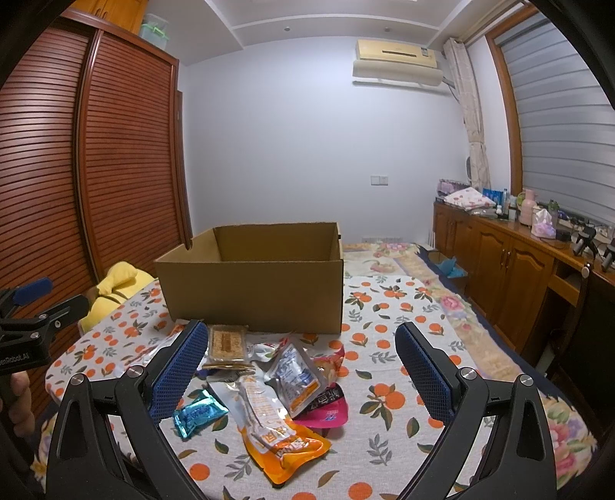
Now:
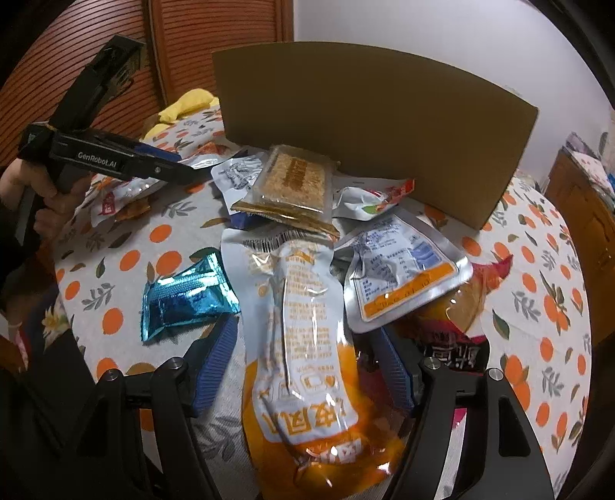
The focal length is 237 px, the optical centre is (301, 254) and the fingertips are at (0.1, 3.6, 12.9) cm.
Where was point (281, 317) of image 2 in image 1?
[249, 404]
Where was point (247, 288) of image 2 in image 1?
[228, 400]
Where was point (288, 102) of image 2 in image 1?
[209, 296]
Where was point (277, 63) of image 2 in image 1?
[200, 275]
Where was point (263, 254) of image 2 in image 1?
[231, 383]
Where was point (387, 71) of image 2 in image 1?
[260, 273]
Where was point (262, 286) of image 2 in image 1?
[235, 396]
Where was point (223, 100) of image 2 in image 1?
[167, 295]
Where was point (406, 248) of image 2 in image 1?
[298, 374]
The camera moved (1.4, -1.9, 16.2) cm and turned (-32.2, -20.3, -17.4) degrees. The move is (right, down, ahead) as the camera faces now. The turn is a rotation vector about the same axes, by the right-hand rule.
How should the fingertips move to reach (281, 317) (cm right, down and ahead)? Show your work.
Same point in image 1: (249, 404)
Lens distortion: too large to triangulate
Estimated depth ~ 10.5 cm
Right of the camera = (x - centre x) * depth / focal length = (281 - 301) * 10.5 / 237 = -0.9 cm
Down from the camera = (y - centre y) * depth / focal length = (317 - 254) * 10.5 / 237 = 2.8 cm
From the fingertips = (right, down, depth) - fingertips = (-0.9, 2.8, 10.5) - (0.1, 3.6, 12.9) = (-1.0, -0.8, -2.4) cm
Between the fingers? maybe
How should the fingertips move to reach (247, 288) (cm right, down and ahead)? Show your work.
Same point in image 1: (228, 400)
Lens distortion: too large to triangulate
Estimated depth ~ 13.0 cm
Right of the camera = (x - centre x) * depth / focal length = (247 - 301) * 13.0 / 237 = -3.0 cm
Down from the camera = (y - centre y) * depth / focal length = (288 - 254) * 13.0 / 237 = 1.9 cm
From the fingertips = (right, down, depth) - fingertips = (-3.0, 1.9, 13.0) - (0.1, 3.6, 12.9) = (-3.1, -1.7, 0.1) cm
Between the fingers? maybe
